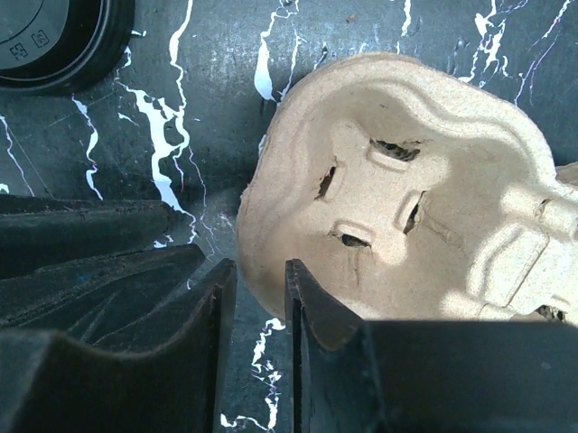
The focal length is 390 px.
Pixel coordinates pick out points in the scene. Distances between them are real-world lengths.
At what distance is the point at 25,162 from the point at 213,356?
0.549ft

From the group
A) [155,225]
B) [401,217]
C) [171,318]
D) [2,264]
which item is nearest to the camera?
[171,318]

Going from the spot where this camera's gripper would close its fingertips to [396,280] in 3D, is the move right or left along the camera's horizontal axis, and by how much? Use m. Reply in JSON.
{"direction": "right", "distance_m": 0.062}

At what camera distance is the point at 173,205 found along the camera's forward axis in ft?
0.689

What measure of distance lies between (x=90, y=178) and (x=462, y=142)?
179mm

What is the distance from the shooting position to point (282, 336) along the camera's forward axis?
238 mm

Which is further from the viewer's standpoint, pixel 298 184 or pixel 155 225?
pixel 155 225

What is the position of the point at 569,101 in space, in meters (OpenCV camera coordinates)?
(0.141, -0.058, 0.200)

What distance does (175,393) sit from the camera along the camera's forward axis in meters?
0.063

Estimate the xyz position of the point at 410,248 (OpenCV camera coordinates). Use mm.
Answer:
(58, 15, 188)

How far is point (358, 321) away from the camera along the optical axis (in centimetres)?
8.5

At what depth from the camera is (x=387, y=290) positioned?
0.174m

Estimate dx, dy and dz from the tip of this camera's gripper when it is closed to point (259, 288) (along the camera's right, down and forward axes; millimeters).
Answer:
(1, 8, 1)

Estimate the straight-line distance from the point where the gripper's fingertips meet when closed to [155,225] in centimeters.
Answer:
4.8

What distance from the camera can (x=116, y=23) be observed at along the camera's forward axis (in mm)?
166

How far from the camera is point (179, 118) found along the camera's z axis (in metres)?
0.196

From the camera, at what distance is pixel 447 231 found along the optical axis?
0.545 feet

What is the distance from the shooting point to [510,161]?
14.5 cm

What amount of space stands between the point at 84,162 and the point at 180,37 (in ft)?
0.267

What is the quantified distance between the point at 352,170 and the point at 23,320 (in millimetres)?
134

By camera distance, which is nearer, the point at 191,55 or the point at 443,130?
the point at 443,130

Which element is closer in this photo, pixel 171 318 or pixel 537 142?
pixel 171 318

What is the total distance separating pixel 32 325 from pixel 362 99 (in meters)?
0.123

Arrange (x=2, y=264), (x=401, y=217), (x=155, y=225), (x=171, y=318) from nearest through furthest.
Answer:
(x=171, y=318), (x=2, y=264), (x=155, y=225), (x=401, y=217)

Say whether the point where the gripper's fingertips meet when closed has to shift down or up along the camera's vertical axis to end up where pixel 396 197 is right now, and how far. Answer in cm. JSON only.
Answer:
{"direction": "up", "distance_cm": 2.8}

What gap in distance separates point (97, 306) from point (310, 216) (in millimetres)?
91

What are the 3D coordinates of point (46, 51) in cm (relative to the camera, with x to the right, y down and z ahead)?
(-9.4, -6.4, 14.9)
